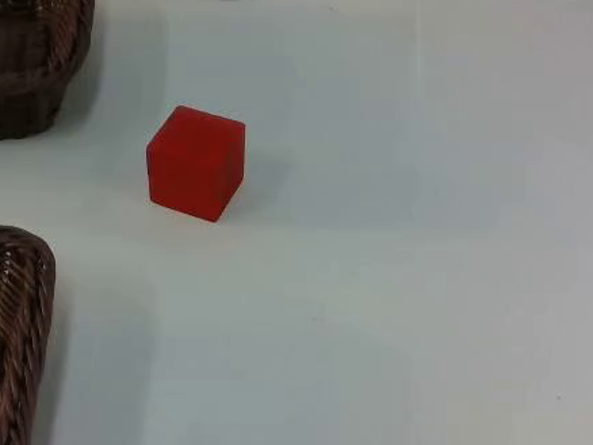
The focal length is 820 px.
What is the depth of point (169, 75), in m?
0.650
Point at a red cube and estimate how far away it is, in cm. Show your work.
Location: (196, 149)
Edges: (181, 211), (208, 114)
Size in pixels = sqrt((208 - 181)^2 + (211 - 114)^2) = 101 px
Real size ≈ 6.6 cm
Distance = focal length * real size / size in pixels = 820 * 6.6 / 101 = 53.6 cm
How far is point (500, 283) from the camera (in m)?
0.499
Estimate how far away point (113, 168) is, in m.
0.580
